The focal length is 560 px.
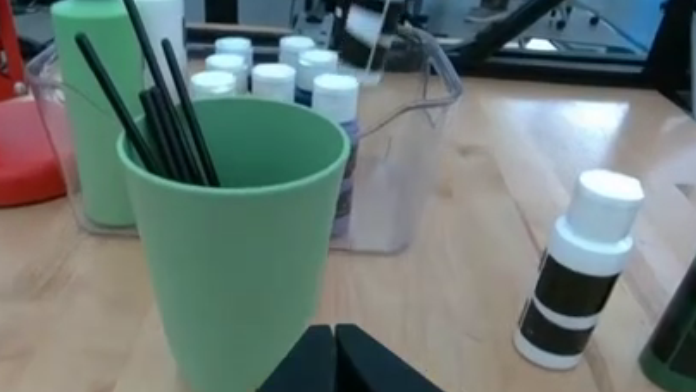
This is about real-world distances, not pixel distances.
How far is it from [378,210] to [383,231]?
1.6cm

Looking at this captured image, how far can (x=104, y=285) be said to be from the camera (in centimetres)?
31.1

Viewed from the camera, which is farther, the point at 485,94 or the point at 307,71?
the point at 485,94

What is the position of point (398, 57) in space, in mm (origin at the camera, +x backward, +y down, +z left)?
(-449, -106, -37)

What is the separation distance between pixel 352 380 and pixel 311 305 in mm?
161

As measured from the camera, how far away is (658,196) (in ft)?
1.56

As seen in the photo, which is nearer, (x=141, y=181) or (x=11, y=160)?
(x=141, y=181)

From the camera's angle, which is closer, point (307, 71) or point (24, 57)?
point (307, 71)

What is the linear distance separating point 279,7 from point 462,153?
682 millimetres

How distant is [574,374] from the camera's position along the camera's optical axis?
0.29 meters

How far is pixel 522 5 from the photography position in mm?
683

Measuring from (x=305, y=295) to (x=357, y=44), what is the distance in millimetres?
204

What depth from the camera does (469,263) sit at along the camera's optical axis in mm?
368

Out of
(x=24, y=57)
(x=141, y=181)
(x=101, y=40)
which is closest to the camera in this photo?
(x=141, y=181)

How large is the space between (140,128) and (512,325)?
22.6 centimetres

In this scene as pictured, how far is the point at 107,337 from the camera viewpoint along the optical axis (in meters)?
0.28

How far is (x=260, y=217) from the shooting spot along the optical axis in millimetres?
187

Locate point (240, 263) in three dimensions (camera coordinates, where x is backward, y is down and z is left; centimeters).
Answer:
(-19.7, 2.5, 3.9)

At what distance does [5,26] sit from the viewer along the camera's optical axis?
0.38 m

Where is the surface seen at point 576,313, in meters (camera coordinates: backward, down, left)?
(-0.277, 0.057, -0.108)

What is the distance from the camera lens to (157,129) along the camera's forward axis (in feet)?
0.72

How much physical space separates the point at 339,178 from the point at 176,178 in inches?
2.82

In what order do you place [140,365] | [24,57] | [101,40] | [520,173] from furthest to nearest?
1. [24,57]
2. [520,173]
3. [101,40]
4. [140,365]
